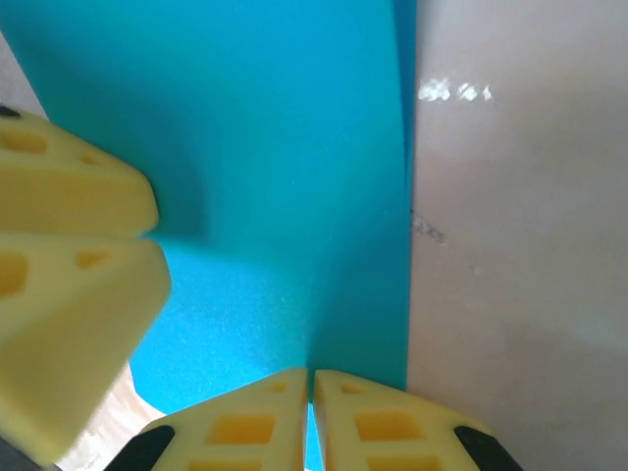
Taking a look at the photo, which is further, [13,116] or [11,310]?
[13,116]

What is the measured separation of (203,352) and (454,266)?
7.8 cm

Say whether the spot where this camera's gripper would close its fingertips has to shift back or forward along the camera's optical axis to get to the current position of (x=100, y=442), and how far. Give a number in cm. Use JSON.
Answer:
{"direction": "forward", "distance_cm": 8.7}

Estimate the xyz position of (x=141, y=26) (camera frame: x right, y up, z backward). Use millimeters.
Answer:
(-37, 45, -81)

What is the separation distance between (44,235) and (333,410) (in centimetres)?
5.9

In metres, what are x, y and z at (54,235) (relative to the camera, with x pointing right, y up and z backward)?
(-0.046, 0.001, -0.067)

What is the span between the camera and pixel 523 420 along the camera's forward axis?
0.220ft

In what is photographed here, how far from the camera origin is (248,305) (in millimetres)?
94

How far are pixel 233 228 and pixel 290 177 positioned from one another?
0.02m

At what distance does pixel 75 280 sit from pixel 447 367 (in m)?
0.07

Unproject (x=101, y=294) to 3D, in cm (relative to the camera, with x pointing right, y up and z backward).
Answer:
(-3.6, -0.9, -6.4)

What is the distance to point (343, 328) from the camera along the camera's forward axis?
0.264 ft

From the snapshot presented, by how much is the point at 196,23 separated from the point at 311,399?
85 millimetres

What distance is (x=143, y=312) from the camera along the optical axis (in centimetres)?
7.5

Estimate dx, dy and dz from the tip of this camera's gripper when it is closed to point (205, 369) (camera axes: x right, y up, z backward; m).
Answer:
(-0.033, -0.003, -0.020)

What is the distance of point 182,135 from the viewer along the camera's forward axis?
86mm

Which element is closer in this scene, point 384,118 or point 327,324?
point 384,118

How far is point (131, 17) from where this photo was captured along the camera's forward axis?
8.1cm

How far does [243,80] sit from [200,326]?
0.07m

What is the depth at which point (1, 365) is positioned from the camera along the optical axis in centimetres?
4.9

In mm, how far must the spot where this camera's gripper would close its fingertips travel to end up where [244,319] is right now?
24

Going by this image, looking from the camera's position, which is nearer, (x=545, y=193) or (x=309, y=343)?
(x=545, y=193)

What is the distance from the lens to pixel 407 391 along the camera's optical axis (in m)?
0.08

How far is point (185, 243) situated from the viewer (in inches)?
3.88

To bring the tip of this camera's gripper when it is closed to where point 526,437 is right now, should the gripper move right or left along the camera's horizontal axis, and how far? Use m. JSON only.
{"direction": "right", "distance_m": 0.037}
